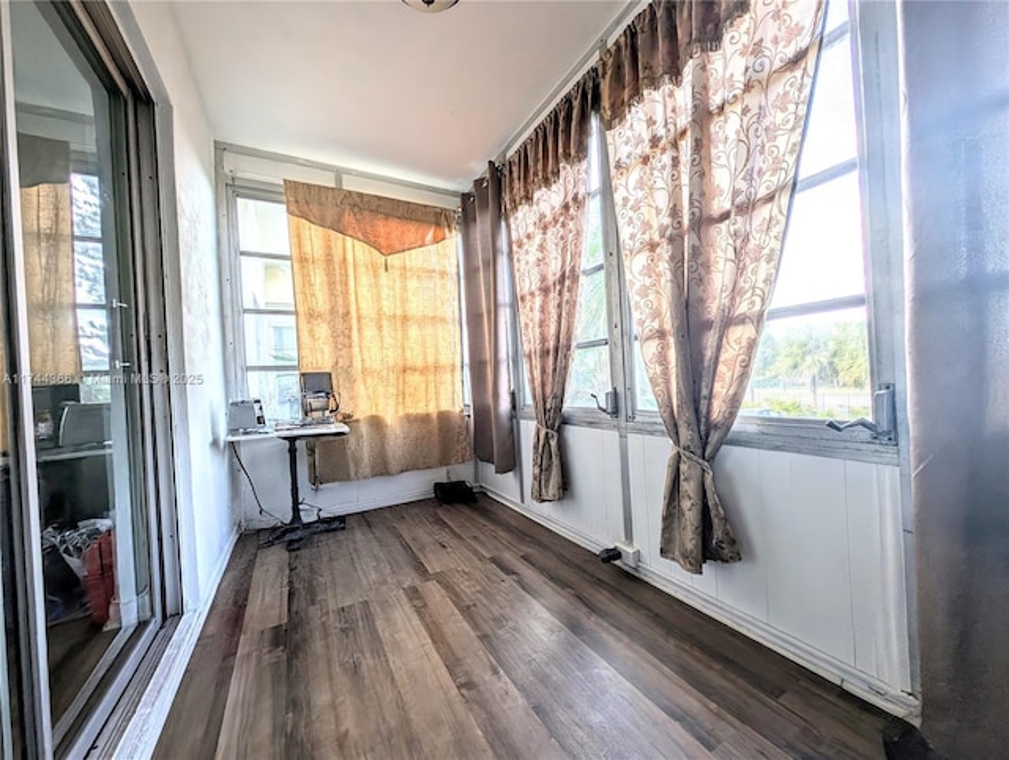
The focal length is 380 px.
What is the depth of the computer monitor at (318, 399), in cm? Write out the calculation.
Edge pixels: (318, 371), (318, 421)
Physical span ≈ 37.1 cm
Span in pixels = 421 - 371 = 50 px
Depth = focal length · physical span / span in pixels = 380 · 37.1 / 50 = 282.0 cm
